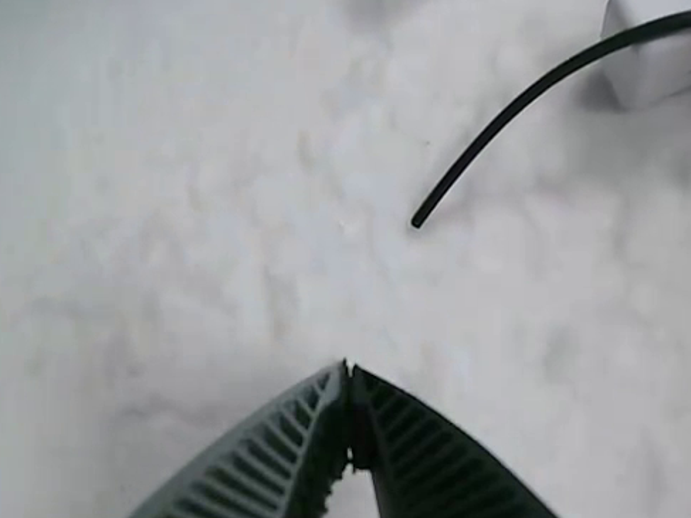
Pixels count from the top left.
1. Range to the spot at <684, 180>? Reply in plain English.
From where the picture was taken, the spot at <684, 180> is about 14.5 cm away.
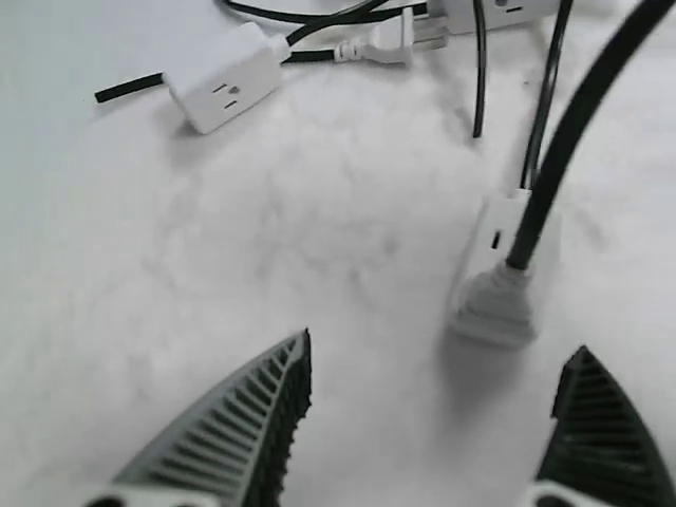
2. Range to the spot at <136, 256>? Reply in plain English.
From where the picture was taken, the spot at <136, 256> is about 18.8 cm away.
